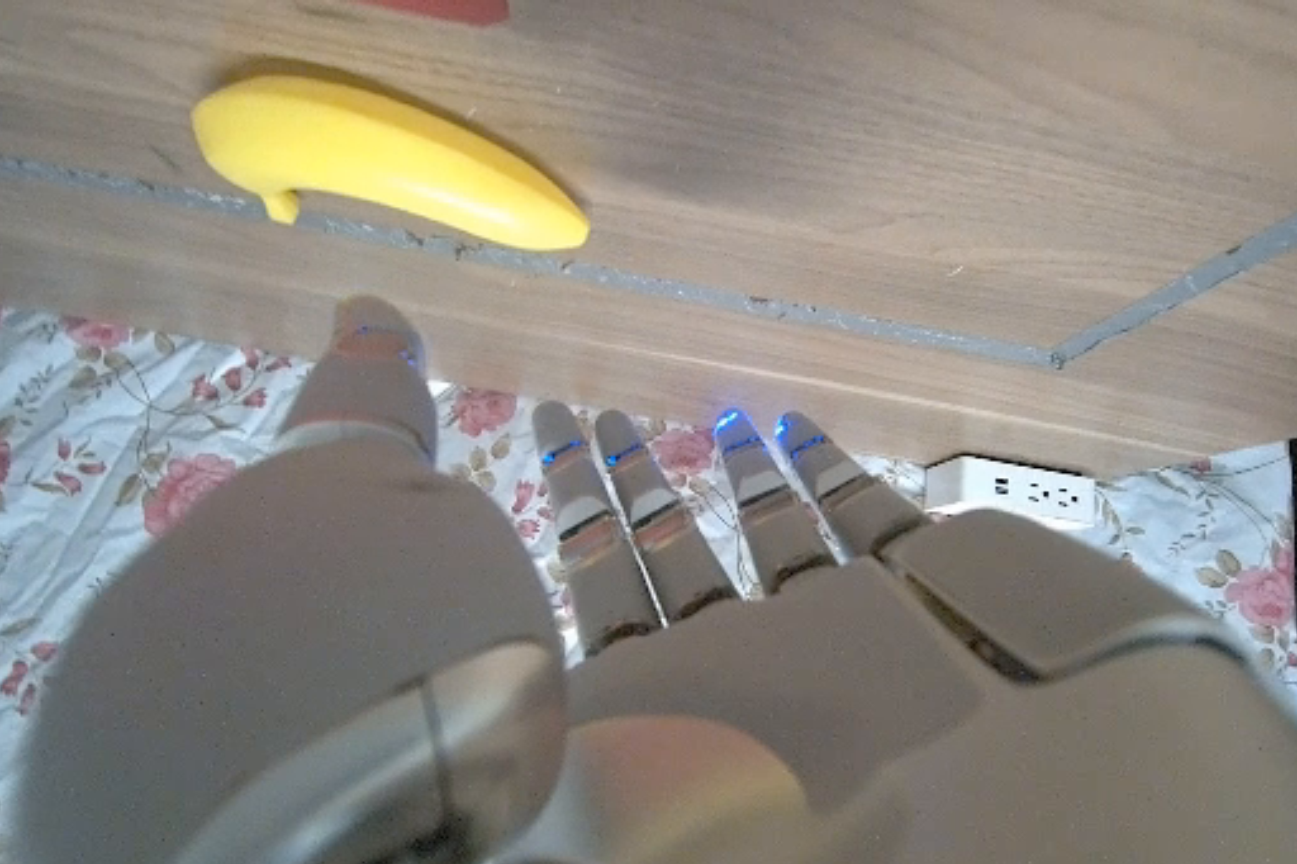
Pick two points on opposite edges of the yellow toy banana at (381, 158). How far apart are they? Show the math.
Physical size ≈ 13.5 cm
Opposite edges: (195, 138), (548, 177)
Size in the image = √((548 - 195)² + (177 - 138)²) = 355 px
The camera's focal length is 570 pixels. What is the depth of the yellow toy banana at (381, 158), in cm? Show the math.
Depth = focal length · physical size / size in the image = 570 · 13.5 / 355 = 21.7 cm
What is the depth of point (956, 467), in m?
0.539
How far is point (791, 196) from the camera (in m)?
0.238
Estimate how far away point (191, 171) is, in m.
0.284
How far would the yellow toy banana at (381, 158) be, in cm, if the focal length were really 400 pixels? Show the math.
Depth = focal length · physical size / size in the image = 400 · 13.5 / 355 = 15.2 cm
